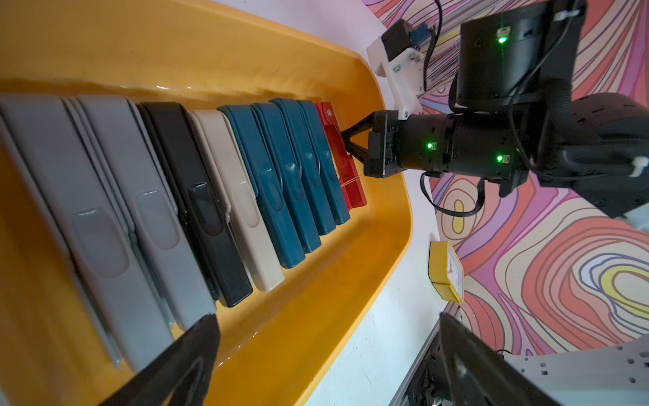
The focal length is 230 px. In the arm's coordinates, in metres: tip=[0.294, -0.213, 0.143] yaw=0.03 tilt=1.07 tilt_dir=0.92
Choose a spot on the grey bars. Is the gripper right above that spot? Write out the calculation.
Grey bars: at (105, 210)
Going straight down, the gripper lands at: (221, 306)
Error right in the image ≈ -0.069 m
Error up in the image ≈ 0.050 m
Image right, in the arm's axes = (cos(yaw), sin(yaw)) = (cos(0.03), sin(0.03)) = (1.000, 0.030)
Image up, in the arm's axes = (-sin(yaw), cos(yaw)) = (-0.030, 1.000)
Move = error right × image right + error up × image up = -0.069 × (1.000, 0.030) + 0.050 × (-0.030, 1.000) = (-0.071, 0.048) m
New position = tip + move = (0.294, -0.213) + (-0.071, 0.048) = (0.223, -0.165) m
Length of the move = √((-0.071)² + 0.048²) = 0.086 m
Lined up (within 0.02 m)? 0.086 ≥ 0.02, so no
